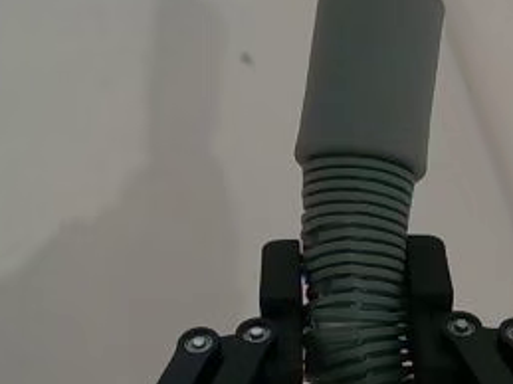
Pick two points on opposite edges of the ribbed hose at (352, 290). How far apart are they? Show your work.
Real span ≈ 1.9 cm
Edge pixels: (310, 291), (405, 289)
Apparent span = sqrt((405 - 310)^2 + (291 - 289)^2) = 95 px
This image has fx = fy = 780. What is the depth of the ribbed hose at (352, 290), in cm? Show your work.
Distance = focal length * real span / apparent span = 780 * 1.9 / 95 = 15.6 cm
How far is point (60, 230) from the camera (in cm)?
19.2
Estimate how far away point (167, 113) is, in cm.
21.7
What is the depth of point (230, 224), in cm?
22.2
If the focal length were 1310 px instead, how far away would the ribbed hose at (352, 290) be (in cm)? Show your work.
Distance = focal length * real span / apparent span = 1310 * 1.9 / 95 = 26.2 cm
